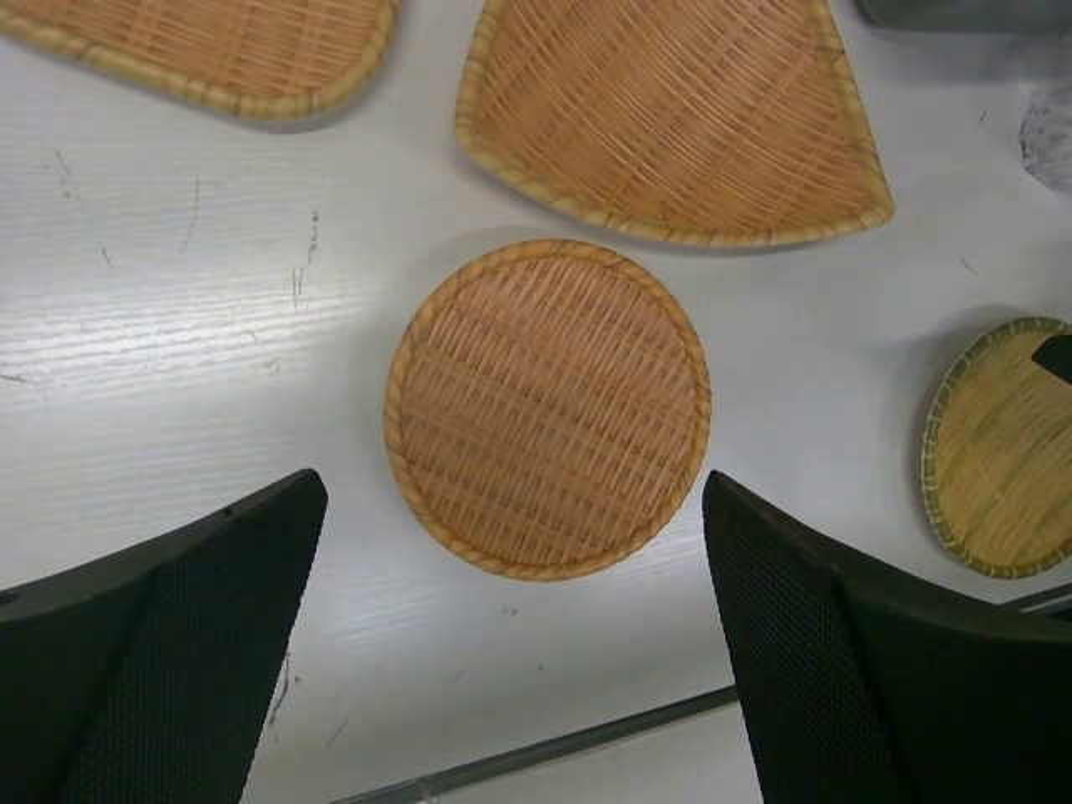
Q1. Checking: how far is the triangle plate at (670,109) from my camera right now?
A1. 352 millimeters.

Q2. Edge to edge, how wide is the round orange plate at (548,407)?
A2. 177 millimeters.

Q3. Work out how far the worktop is from the camera's viewpoint.
A3. 305 millimeters.

